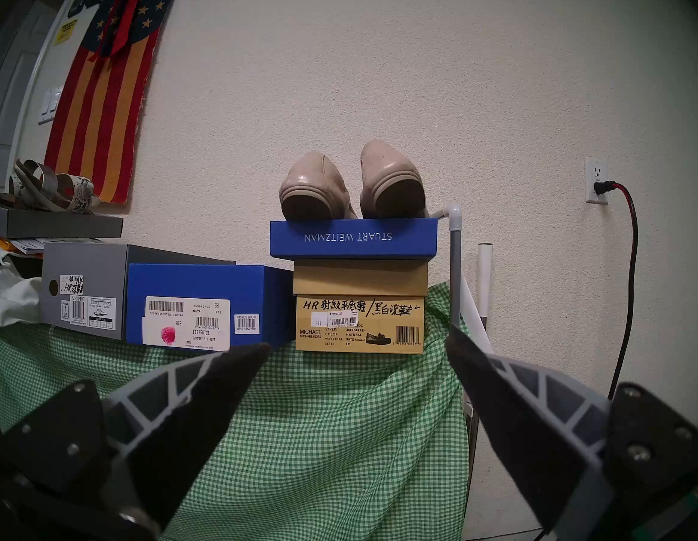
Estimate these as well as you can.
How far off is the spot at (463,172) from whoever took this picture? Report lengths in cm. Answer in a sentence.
Along the camera's viewing axis, the spot at (463,172) is 63.2 cm out.
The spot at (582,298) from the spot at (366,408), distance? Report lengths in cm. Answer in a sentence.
The straight-line distance between the spot at (582,298) and the spot at (366,408) is 62.0 cm.
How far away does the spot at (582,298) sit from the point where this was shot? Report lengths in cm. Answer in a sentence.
The spot at (582,298) sits 62.6 cm from the camera.
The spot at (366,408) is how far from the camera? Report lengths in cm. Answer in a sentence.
The z-distance from the camera to the spot at (366,408) is 32.5 cm.
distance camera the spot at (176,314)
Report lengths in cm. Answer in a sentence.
The distance between the lens and the spot at (176,314) is 28.6 cm.
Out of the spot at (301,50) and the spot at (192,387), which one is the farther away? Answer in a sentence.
Measured from the camera, the farther of the spot at (301,50) and the spot at (192,387) is the spot at (301,50).
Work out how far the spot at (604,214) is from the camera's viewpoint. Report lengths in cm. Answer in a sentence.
The camera's distance to the spot at (604,214) comes out to 61.9 cm.
